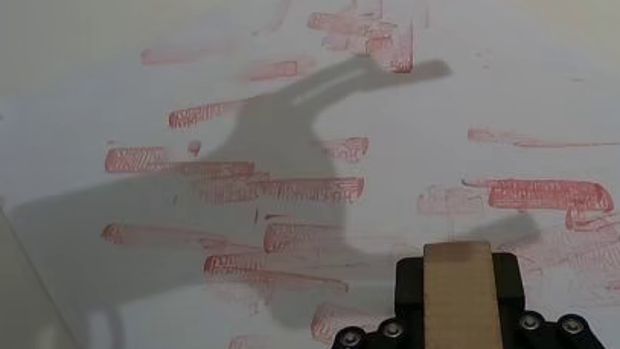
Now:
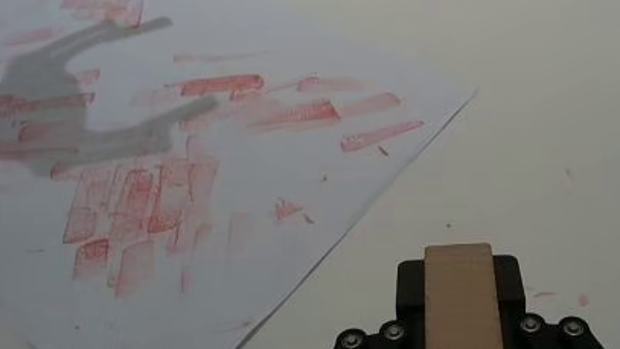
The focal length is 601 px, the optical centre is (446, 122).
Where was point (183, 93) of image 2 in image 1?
[486, 200]
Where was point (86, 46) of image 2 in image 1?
[343, 95]
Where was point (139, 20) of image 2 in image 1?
[410, 61]
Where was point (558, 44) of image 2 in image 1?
out of view
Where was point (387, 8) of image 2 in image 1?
out of view
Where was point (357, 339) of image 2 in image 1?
on the gripper
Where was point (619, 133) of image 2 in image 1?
out of view
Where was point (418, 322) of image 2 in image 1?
on the gripper
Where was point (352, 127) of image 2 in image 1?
out of view
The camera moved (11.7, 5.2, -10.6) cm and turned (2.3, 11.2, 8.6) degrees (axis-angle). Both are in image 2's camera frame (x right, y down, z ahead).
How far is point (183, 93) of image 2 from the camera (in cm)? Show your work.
Same point in image 1: (486, 200)
Lens distortion: small
Corrected for the turn = (486, 200) rotated by (-2.3, -11.2, -8.6) degrees = (382, 227)
Shift in x = 382 - 183 = 199 px
Pixels from centre = 382 - 446 = -64 px
Depth = (focal length · move right - pixels from centre · move ahead) / shift = (601 · 11.7 - (-64) · (-10.6)) / 199 = (7031.7 - 678.4) / 199 = 6353.3 / 199 = 31.9 cm
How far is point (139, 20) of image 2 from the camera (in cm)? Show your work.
Same point in image 1: (410, 61)
Lens distortion: small
Corrected for the turn = (410, 61) rotated by (-2.3, -11.2, -8.6) degrees = (283, 99)
Shift in x = 283 - 139 = 144 px
Pixels from centre = 283 - 446 = -163 px
Depth = (focal length · move right - pixels from centre · move ahead) / shift = (601 · 11.7 - (-163) · (-10.6)) / 144 = (7031.7 - 1727.8) / 144 = 5303.9 / 144 = 36.8 cm
